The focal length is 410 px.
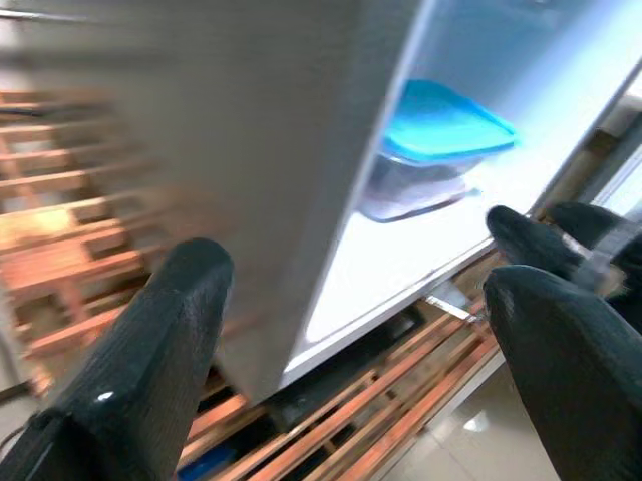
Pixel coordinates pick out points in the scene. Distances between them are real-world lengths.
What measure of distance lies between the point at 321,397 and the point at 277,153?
18.0 centimetres

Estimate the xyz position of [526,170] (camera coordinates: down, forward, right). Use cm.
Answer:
(-7.8, 46.0, 22.9)

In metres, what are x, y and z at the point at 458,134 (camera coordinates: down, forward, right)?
(-0.092, 0.355, 0.118)

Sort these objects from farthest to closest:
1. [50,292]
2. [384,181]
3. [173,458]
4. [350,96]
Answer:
1. [384,181]
2. [50,292]
3. [350,96]
4. [173,458]

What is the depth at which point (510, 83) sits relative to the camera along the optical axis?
1.455ft

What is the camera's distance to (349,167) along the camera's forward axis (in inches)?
5.26

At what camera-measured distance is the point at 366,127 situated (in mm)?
124

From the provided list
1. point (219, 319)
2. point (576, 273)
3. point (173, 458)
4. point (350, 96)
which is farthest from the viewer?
point (576, 273)

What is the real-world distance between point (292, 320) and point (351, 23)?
0.413 feet

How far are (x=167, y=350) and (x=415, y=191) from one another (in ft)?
1.008

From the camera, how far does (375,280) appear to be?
297mm

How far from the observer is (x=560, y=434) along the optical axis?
0.239 feet

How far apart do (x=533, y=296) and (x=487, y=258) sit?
33.3cm

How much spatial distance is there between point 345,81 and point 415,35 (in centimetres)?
2.4

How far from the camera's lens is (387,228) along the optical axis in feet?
1.140

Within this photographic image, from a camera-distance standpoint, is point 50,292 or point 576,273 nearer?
point 576,273

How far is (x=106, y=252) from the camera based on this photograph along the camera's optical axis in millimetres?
296

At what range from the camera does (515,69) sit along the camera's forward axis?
435 mm

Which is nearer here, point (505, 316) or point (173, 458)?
point (173, 458)

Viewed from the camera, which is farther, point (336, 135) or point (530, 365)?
point (336, 135)

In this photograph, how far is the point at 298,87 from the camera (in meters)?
0.135

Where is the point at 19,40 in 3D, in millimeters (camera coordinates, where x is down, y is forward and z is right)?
(-189, 382, -289)

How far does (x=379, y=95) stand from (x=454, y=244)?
26.8cm
